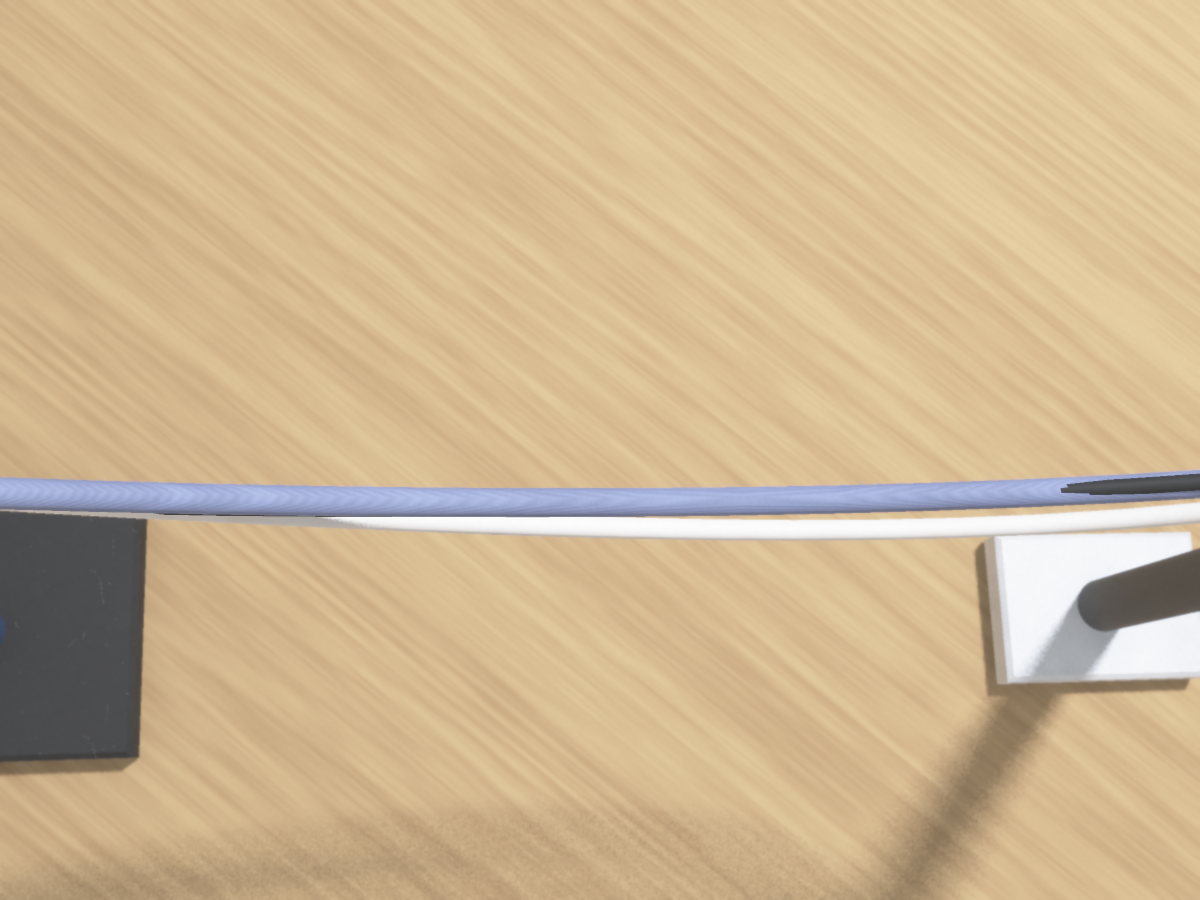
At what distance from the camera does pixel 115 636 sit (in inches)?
20.26

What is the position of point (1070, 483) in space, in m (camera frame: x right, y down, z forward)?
(0.099, 0.007, 0.307)

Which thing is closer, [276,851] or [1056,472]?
[276,851]

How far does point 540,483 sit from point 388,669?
0.090 meters

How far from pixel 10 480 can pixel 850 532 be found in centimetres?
18.8

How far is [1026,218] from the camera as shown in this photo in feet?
1.970

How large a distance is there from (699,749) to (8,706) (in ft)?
0.808

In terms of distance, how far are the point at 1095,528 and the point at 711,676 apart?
0.222m

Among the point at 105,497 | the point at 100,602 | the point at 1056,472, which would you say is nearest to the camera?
the point at 105,497

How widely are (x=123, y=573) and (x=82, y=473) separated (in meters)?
0.047

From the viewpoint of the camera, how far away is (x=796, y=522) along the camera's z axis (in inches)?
13.70

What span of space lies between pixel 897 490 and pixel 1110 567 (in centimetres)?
28.3

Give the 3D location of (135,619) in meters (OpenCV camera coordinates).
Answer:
(-0.166, 0.060, 0.518)

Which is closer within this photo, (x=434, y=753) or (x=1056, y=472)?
(x=434, y=753)

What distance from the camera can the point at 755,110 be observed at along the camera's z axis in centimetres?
59.9

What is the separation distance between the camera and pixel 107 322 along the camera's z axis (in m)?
0.554

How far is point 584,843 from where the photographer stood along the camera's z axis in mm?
529

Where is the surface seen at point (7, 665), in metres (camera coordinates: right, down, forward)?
(-0.207, 0.075, 0.509)

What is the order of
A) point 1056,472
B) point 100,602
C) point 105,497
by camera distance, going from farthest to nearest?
1. point 1056,472
2. point 100,602
3. point 105,497

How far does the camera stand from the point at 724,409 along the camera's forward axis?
0.570m

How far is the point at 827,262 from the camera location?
1.928 ft

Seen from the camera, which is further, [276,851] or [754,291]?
[754,291]

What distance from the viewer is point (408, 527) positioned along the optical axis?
1.035 ft
